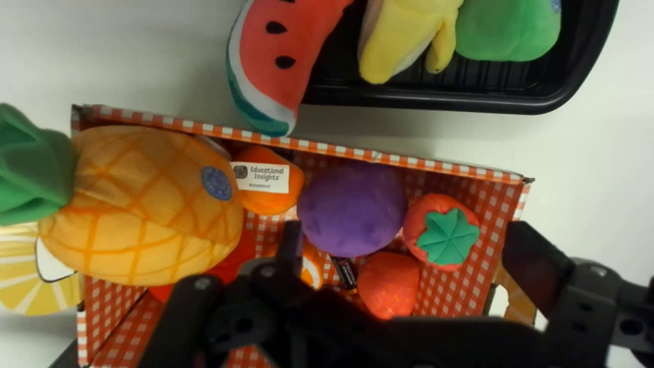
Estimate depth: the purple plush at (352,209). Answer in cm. about 25.1 cm
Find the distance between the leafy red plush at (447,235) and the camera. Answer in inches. about 9.5 in
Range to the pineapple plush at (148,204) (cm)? about 16.2 cm
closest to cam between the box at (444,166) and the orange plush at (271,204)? the box
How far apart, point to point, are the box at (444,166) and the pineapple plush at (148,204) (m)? about 0.154 m
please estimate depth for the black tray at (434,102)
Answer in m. about 0.267 m
